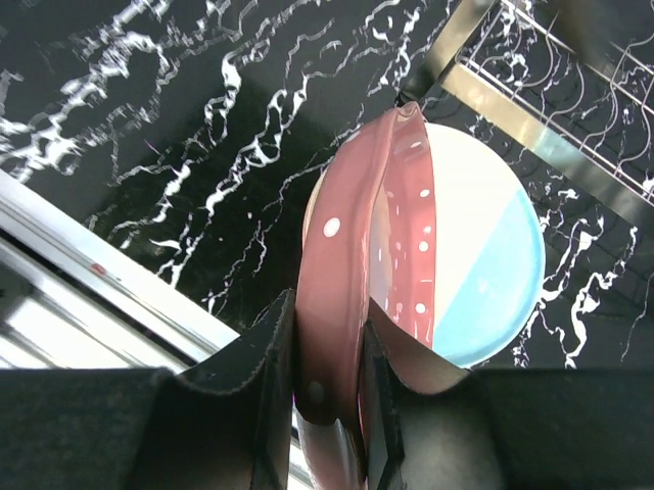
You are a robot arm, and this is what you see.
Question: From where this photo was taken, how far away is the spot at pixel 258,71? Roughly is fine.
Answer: 35 cm

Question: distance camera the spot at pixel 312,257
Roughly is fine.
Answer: 13 cm

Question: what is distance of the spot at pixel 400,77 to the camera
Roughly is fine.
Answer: 38 cm

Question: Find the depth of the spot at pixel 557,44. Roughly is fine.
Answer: 43 cm

